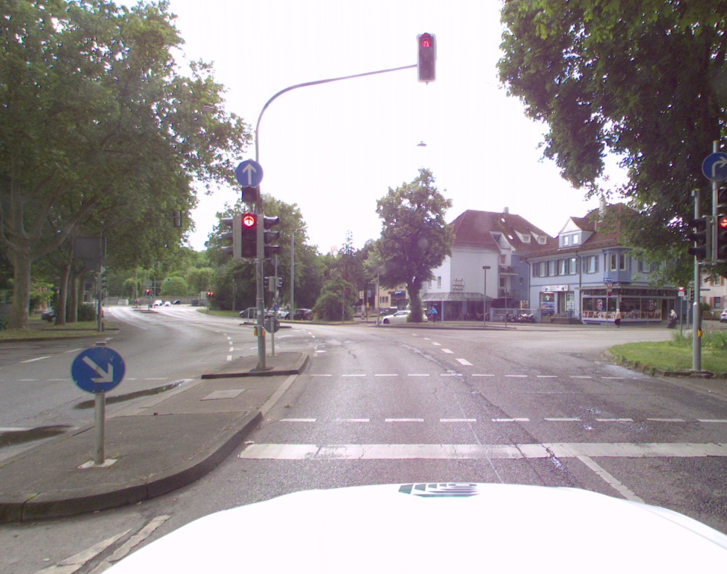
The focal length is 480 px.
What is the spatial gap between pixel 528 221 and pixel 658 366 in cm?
5787

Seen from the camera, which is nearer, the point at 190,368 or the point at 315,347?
the point at 190,368

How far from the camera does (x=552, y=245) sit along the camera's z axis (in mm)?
50611

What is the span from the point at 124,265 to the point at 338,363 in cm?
5940

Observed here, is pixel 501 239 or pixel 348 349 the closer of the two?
pixel 348 349

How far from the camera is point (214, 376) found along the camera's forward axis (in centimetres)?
1080

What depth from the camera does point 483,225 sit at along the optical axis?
6049 cm

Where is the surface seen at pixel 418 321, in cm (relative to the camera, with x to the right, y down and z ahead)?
(465, 279, 3859)

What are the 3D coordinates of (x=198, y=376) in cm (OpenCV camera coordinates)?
(-360, 200, 1138)

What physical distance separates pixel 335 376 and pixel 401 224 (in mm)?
24439

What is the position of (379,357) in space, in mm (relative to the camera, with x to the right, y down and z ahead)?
(544, 2004, 13853)

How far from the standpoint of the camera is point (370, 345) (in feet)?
58.6

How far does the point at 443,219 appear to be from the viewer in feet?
113

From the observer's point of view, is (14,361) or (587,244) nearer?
(14,361)

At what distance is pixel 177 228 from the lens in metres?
37.5

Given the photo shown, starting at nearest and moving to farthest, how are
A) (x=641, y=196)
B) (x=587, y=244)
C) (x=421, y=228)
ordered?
(x=641, y=196) < (x=421, y=228) < (x=587, y=244)

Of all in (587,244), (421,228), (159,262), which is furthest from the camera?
(159,262)

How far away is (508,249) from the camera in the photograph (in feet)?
192

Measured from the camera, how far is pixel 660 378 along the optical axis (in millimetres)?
9276

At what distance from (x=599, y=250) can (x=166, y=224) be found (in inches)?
1427

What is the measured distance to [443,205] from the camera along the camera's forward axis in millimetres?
34937

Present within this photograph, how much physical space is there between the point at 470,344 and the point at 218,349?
9120 mm

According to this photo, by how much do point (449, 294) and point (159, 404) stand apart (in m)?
49.1
